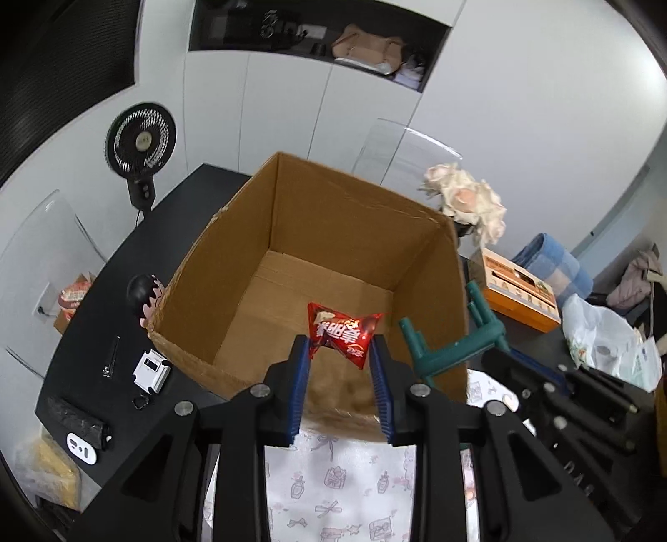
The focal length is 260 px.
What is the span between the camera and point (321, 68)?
0.851m

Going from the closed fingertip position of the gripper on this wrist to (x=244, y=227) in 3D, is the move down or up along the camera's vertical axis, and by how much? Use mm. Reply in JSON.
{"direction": "up", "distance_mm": 95}

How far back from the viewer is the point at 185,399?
11.42 inches

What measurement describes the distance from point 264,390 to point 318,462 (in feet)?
1.029

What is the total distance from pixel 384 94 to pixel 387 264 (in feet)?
2.984

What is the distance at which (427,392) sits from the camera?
0.073 metres

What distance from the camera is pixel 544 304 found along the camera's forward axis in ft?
1.735

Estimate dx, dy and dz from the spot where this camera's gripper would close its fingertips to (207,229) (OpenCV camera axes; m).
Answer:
(-0.118, -0.076, 0.077)

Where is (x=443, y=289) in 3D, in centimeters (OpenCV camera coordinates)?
(12.7, 1.7, 29.5)

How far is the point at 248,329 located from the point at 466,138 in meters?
1.175

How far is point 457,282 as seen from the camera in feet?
0.886

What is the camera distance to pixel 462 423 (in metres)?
0.062

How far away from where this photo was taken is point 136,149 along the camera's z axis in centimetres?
44.8

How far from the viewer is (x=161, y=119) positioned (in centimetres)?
47.6

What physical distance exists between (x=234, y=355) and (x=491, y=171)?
1312 millimetres

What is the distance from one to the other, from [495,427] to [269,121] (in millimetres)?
1369

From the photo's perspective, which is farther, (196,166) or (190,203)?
(196,166)

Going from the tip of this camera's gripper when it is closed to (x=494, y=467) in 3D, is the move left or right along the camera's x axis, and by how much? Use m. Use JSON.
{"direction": "right", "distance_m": 0.039}

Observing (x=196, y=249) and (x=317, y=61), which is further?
(x=317, y=61)

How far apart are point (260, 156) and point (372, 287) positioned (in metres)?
1.136

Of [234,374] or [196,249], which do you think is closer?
[196,249]

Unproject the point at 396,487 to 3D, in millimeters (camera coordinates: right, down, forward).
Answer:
(88, 325, 286)

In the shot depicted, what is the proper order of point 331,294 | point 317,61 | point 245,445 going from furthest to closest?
point 317,61, point 331,294, point 245,445

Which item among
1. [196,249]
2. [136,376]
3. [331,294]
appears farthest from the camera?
[331,294]

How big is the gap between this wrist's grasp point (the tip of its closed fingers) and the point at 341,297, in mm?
317

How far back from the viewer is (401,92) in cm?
87.9

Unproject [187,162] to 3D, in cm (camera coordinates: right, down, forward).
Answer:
(-97.4, -72.5, 132.5)
